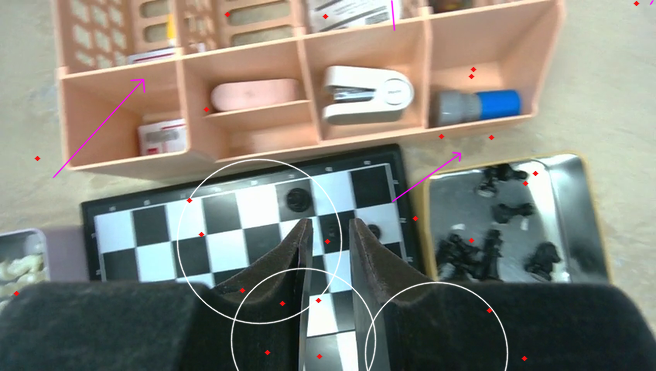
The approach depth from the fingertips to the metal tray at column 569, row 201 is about 7.4 centimetres.
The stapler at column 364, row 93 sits 13.0 centimetres from the gripper's fingertips.
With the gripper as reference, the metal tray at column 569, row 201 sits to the right.
